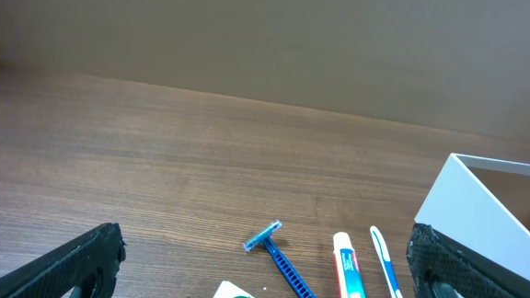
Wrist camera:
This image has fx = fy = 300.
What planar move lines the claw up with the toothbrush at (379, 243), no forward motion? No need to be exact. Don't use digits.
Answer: right: twelve centimetres / down: seventeen centimetres
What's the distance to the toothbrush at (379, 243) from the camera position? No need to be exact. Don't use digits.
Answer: thirty-two centimetres
